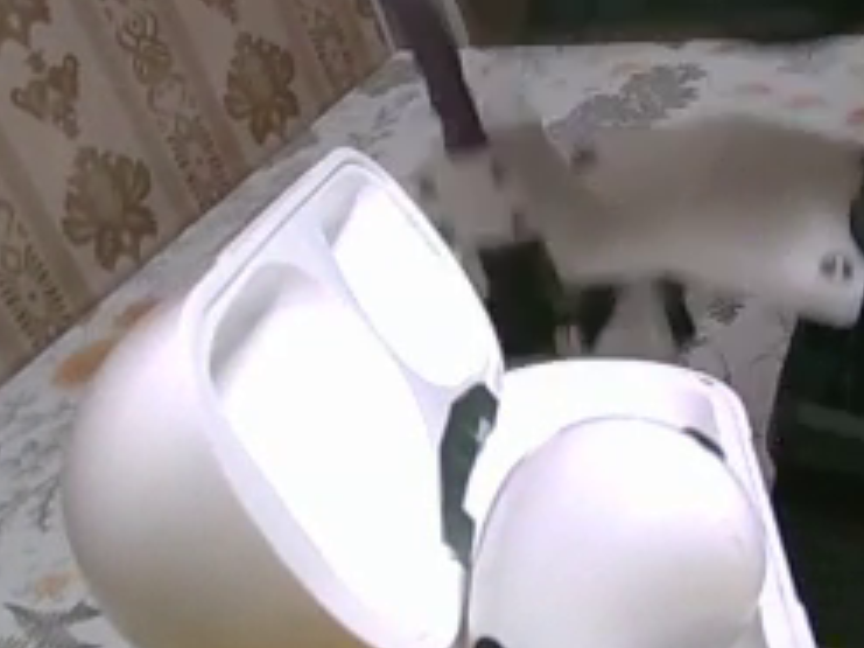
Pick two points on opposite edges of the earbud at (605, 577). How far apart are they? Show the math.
Real span ≈ 1.5 cm
Edge pixels: (470, 577), (764, 577)
Span in the image = 764 - 470 = 294 px
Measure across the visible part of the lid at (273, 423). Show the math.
Real span ≈ 2.1 cm
Edge pixels: (168, 308), (459, 626)
Span in the image = √((459 - 168)² + (626 - 308)²) = 431 px
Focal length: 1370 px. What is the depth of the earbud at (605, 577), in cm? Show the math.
Depth = focal length × real span / span in the image = 1370 × 1.5 / 294 = 7.0 cm
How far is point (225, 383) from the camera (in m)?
0.067
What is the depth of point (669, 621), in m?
0.068
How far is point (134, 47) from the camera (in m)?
0.781
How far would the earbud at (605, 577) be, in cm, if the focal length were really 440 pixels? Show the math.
Depth = focal length × real span / span in the image = 440 × 1.5 / 294 = 2.2 cm
